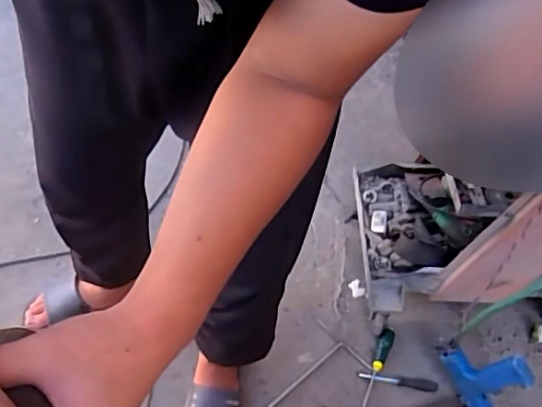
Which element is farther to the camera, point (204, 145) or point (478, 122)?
point (478, 122)

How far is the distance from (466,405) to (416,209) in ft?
1.461

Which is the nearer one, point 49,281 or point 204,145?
point 204,145

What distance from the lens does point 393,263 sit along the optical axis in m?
1.245

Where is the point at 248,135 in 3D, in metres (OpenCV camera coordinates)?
(-0.016, -0.048, 0.412)

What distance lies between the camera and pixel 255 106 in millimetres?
416

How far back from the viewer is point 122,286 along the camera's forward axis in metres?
1.124

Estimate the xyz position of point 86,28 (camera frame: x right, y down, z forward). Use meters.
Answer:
(-0.191, -0.180, 0.591)

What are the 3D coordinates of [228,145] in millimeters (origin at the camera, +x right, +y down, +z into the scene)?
(-31, -42, 411)

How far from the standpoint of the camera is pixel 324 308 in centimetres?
128.1

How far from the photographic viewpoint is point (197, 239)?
36.7 centimetres

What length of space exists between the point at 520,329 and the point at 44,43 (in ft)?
3.746

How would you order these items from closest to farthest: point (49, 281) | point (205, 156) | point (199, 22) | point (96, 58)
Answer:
1. point (205, 156)
2. point (199, 22)
3. point (96, 58)
4. point (49, 281)

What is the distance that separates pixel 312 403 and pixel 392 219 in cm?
46.3

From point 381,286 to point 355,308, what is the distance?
0.111 meters

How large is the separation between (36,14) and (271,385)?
82.4cm

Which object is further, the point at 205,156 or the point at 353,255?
the point at 353,255

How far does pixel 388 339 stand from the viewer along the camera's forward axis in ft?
3.983

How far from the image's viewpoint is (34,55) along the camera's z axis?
69.6cm

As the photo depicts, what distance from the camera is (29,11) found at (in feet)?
2.100

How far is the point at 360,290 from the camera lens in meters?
1.311

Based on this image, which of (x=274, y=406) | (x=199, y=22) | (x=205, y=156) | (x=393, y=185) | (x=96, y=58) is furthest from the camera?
(x=393, y=185)

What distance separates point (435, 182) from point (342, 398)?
54.6 cm
